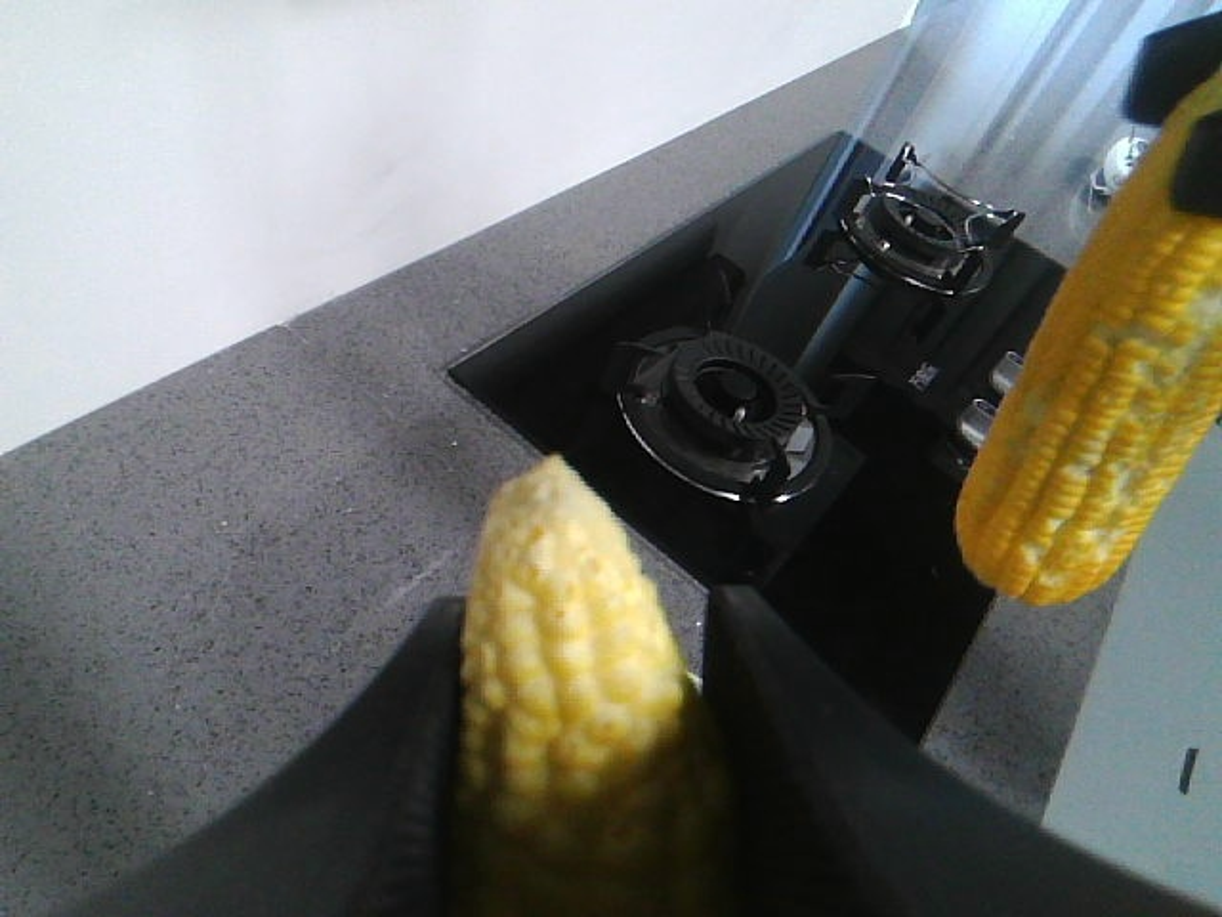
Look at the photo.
### To bring the camera into contact with one of the cob or the burner, which needs less travel? Return JSON.
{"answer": "the cob"}

### Under the convention that brightness falls off with distance from the lens in a depth image, which object shows up more dimly, the cob or the burner? Return JSON.
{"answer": "the burner"}

